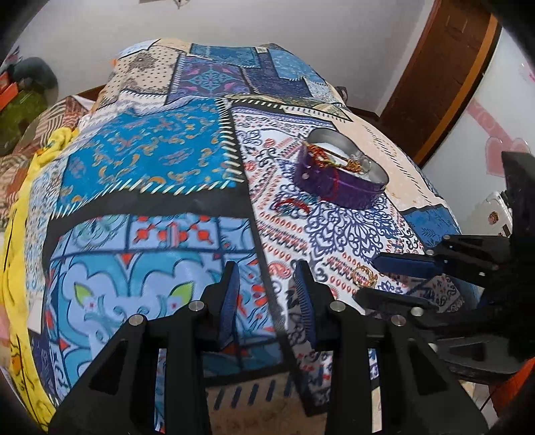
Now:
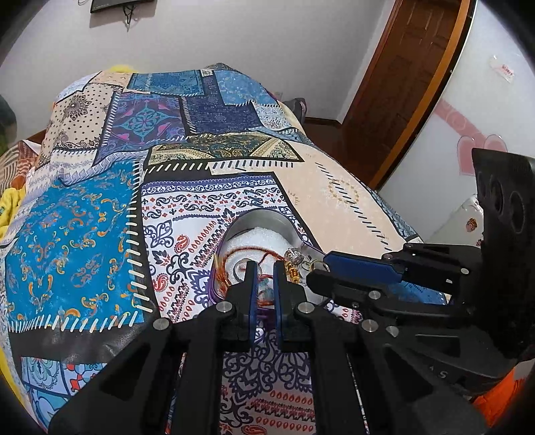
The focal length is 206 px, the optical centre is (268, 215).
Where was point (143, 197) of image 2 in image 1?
[234, 114]
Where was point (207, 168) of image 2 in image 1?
[281, 108]
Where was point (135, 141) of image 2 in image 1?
[204, 92]
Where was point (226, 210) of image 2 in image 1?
[299, 134]
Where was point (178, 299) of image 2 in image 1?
[266, 176]
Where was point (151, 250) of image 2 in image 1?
[243, 145]
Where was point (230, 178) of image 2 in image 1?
[299, 117]
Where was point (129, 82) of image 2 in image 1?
[190, 49]
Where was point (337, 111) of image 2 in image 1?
[375, 104]
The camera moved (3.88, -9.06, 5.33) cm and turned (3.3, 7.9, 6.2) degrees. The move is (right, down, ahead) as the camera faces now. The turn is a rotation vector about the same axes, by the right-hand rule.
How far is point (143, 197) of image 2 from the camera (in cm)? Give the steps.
Same point in image 1: (234, 114)
Lens distortion: too large to triangulate
Depth by eye ≈ 18.3 cm
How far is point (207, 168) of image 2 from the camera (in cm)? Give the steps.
Same point in image 1: (281, 108)
Lens distortion: too large to triangulate
Depth by eye ≈ 24.5 cm
